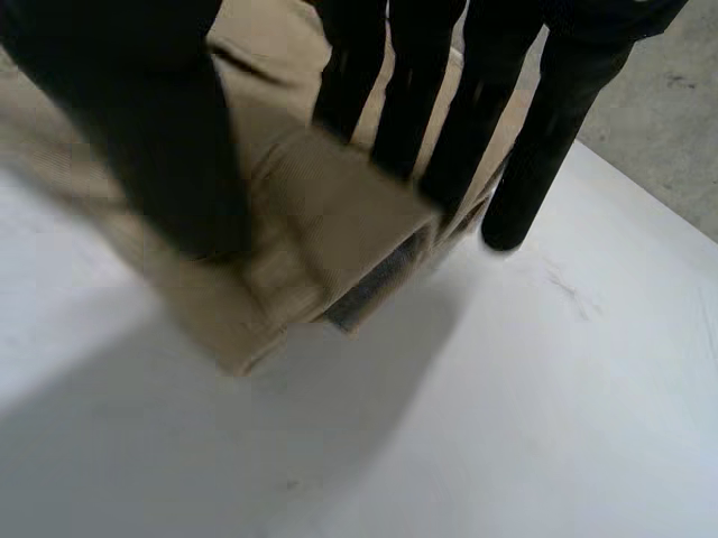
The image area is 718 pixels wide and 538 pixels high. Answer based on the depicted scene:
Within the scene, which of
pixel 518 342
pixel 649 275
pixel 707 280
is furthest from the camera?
pixel 707 280

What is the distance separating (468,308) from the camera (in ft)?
0.631

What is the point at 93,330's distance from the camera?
113 millimetres

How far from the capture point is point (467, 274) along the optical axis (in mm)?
211

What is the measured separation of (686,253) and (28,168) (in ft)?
1.659

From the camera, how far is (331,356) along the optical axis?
141mm

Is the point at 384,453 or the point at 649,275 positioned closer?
the point at 384,453

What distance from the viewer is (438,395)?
152 mm

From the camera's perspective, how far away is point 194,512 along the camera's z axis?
0.096m

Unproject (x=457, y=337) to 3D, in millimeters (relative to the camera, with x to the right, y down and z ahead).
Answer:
(41, 29, 176)

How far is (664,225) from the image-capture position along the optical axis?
0.461 m

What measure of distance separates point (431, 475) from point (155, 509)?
0.075 metres

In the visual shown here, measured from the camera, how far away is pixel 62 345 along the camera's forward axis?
0.106m

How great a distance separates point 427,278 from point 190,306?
0.103 m

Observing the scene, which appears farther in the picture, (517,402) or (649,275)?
(649,275)

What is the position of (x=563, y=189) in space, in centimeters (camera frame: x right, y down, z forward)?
(17.5, -6.3, 36.9)

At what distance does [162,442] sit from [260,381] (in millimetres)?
30
